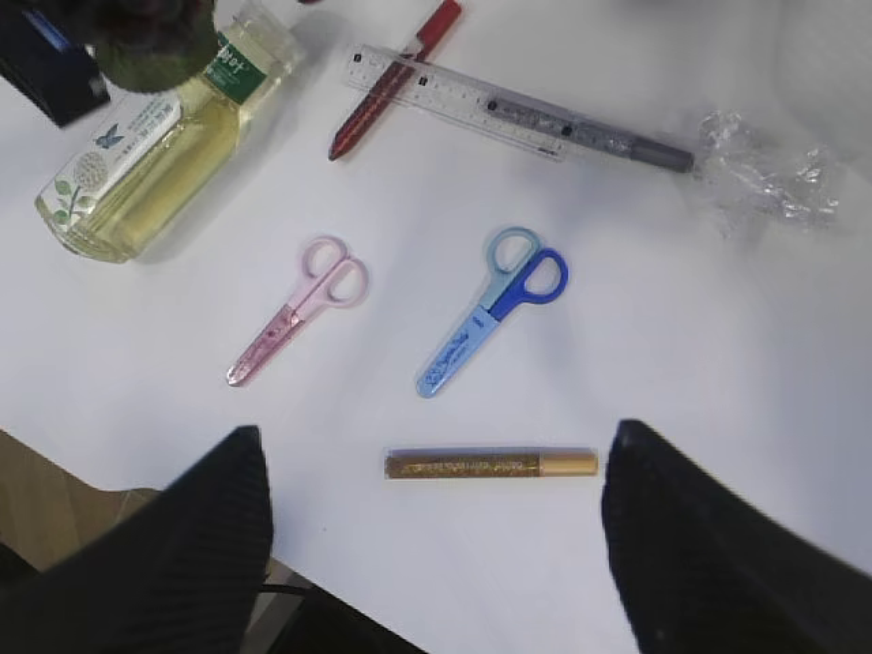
Input: With respect to the gripper, is the ruler near 532,123 located on the left or on the right?
Output: right
Input: With respect to the gripper, is the dark red pen near 398,74 located on the left or on the right?
Output: left
Input: With respect to the gripper, is the scissors near 507,292 located on the left or on the right?
Output: right
Input: How far forward along the tool axis does the ruler near 532,123 sit relative to the gripper's fingertips, in cm? No need to be exact.
Output: about 32 centimeters
Input: In the wrist cam, what up/down offset separates the end effector's pointing axis from the dark red pen near 398,74, in cm? No need to be exact.
Output: up: 3 centimeters
